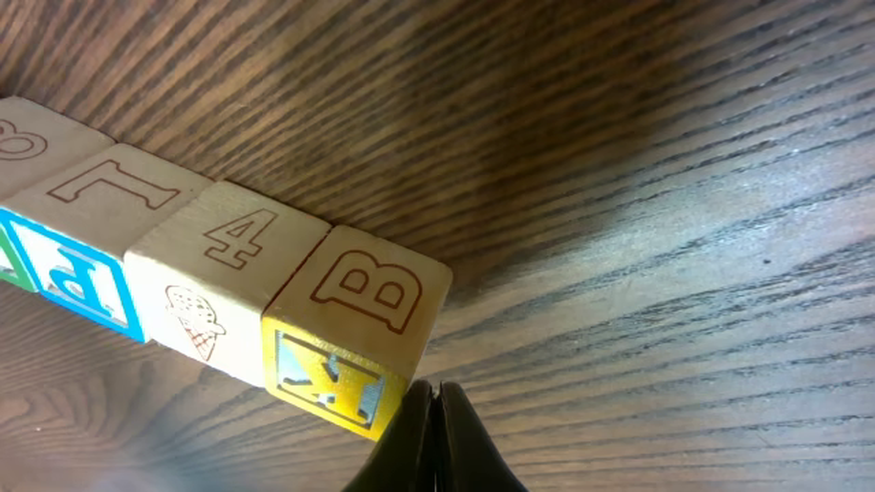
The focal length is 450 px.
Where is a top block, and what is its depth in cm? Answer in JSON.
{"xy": [84, 213], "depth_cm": 9.3}
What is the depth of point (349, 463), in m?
0.19
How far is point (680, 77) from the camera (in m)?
0.07
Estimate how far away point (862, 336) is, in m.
0.08
